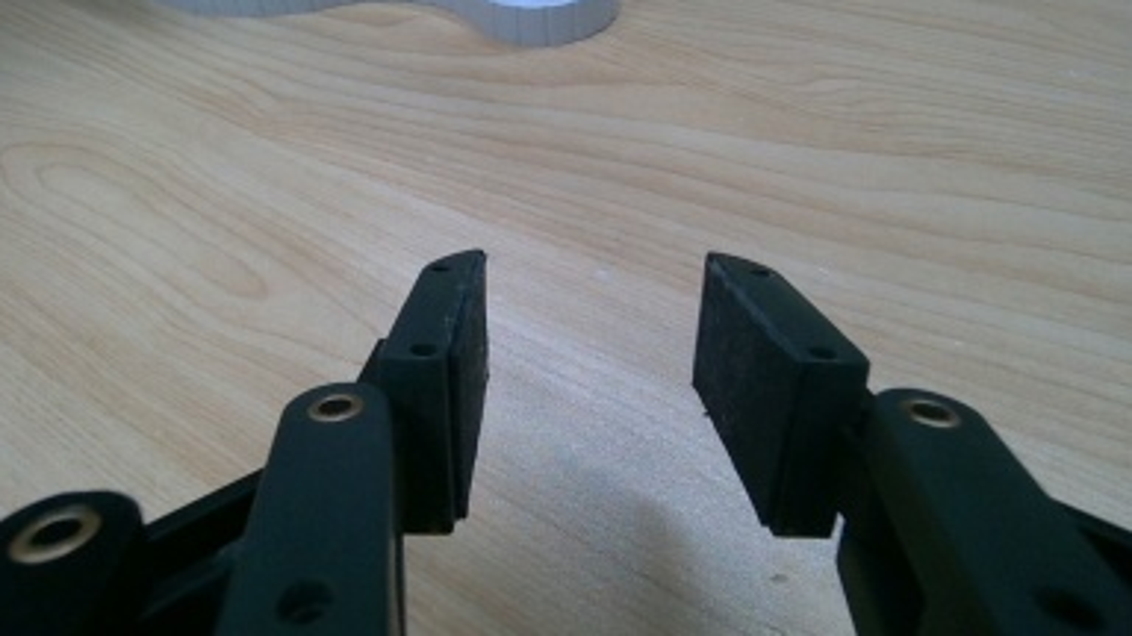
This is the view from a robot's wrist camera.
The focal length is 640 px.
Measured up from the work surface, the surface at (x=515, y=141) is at 0 mm.
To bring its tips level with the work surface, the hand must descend 33 mm.
